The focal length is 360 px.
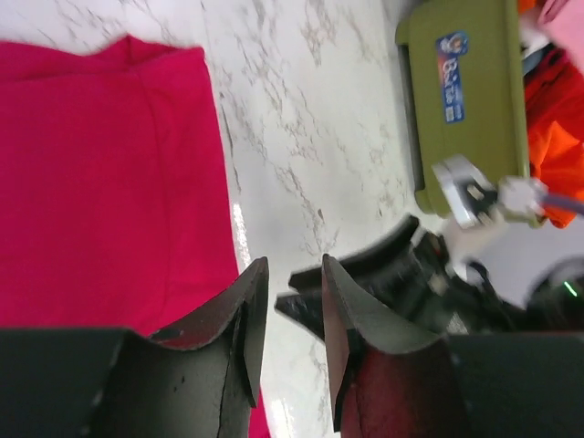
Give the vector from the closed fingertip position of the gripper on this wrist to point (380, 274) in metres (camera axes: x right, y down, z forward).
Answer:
(0.063, 0.021, 0.117)

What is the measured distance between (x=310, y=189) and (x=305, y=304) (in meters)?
0.19

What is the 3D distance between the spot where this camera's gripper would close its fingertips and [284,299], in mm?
139

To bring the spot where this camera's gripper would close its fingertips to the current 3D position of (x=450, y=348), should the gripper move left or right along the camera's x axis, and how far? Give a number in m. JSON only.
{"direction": "right", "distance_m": 0.016}

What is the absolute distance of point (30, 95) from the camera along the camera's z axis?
24.2 centimetres

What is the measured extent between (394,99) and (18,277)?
52.1cm

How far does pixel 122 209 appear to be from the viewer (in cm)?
28.2

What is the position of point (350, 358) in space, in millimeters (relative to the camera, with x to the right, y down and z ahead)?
(10, 26, 67)

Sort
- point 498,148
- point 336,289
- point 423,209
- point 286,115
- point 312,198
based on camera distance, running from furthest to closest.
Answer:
point 423,209 > point 498,148 > point 312,198 > point 286,115 > point 336,289

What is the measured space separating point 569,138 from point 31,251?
2.405 feet

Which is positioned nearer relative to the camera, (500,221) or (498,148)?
(500,221)

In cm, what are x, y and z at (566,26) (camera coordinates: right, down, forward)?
(33.7, -24.4, 44.4)

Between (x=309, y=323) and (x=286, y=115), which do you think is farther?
(x=286, y=115)

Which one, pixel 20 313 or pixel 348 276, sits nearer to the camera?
pixel 348 276

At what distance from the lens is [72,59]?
10.13 inches

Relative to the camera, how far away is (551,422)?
0.03 m

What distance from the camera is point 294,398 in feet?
1.37

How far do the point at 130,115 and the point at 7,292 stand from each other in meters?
0.15

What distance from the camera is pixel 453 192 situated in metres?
0.23

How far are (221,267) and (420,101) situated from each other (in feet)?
1.32

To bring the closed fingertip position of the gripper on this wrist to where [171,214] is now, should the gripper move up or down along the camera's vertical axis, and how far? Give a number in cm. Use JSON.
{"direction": "up", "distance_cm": 2.3}

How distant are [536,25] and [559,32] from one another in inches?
1.49

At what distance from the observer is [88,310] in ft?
0.87

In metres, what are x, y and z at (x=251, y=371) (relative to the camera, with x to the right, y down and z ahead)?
(-0.012, 0.040, 0.094)

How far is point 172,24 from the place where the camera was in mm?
314

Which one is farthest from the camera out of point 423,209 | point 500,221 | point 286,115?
point 423,209

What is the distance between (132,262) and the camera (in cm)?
28.7
